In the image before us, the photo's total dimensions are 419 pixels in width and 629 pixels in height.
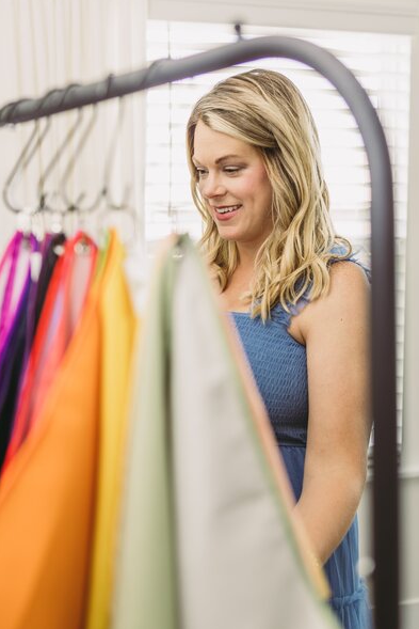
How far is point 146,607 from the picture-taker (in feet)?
1.46

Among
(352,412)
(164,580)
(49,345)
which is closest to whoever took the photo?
(164,580)

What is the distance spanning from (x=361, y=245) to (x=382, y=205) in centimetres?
194

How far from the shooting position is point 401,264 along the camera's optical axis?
242cm

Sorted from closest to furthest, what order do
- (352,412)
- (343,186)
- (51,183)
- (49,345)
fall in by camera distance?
1. (49,345)
2. (352,412)
3. (51,183)
4. (343,186)

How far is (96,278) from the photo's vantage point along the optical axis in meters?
0.55

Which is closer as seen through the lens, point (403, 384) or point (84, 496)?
point (84, 496)

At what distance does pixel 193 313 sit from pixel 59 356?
115 mm

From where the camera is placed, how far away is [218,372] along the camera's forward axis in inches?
18.1

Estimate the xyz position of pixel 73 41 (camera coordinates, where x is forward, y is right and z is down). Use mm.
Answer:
(1984, -359, -718)

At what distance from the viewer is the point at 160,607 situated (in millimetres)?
448

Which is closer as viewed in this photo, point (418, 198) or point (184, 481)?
point (184, 481)

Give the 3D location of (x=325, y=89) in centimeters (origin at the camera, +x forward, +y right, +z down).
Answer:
(236, 36, -70)

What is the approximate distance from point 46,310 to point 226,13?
1.87 meters

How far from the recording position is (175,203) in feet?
7.33

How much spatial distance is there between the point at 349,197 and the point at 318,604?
208 centimetres

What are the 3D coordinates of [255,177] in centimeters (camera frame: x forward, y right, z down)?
(110, 7, -20)

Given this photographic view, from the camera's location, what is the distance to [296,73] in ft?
7.66

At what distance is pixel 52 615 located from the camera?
1.54 ft

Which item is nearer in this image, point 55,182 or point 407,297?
point 55,182

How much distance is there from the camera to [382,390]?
498mm

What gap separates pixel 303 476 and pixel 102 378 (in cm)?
64

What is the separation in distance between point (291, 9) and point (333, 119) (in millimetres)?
351
